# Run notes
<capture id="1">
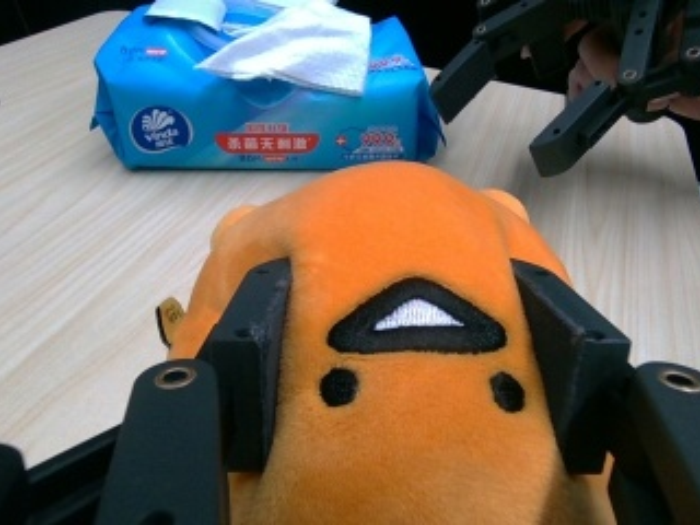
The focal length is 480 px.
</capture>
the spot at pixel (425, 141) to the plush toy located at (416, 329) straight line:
239 mm
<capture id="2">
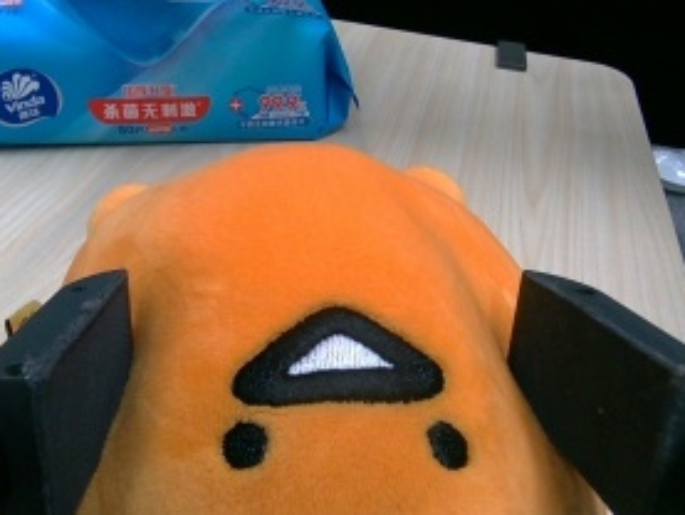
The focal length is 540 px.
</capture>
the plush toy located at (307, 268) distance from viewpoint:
85 mm
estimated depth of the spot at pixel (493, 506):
73 mm
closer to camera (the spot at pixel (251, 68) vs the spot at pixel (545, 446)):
the spot at pixel (545, 446)
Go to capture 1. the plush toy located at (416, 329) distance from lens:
83 mm
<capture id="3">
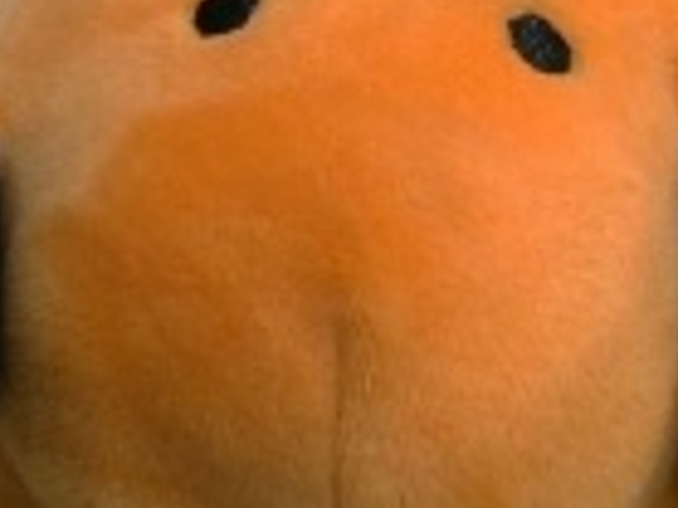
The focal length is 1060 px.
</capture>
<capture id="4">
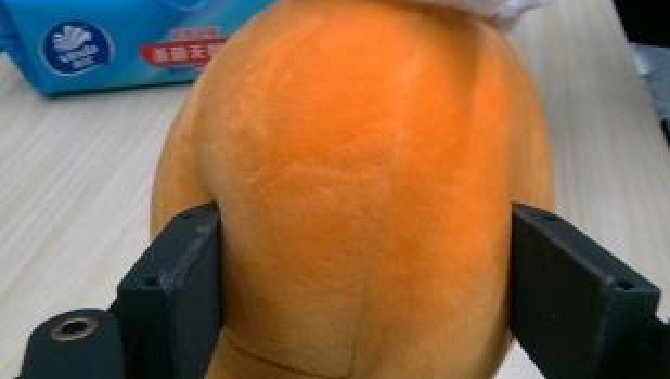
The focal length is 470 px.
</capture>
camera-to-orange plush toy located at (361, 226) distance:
77 mm
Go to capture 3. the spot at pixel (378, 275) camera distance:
75 mm
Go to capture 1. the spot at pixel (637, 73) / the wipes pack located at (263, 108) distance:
185 mm
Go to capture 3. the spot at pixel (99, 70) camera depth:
85 mm
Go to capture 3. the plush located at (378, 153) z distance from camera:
77 mm
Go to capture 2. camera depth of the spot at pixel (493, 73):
394 mm
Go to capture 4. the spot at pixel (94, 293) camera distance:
184 mm
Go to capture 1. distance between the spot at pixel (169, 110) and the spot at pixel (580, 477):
268 mm
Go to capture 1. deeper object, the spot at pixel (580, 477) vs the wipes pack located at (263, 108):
the wipes pack located at (263, 108)
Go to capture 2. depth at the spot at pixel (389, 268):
87 mm
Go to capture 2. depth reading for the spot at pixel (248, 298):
83 mm
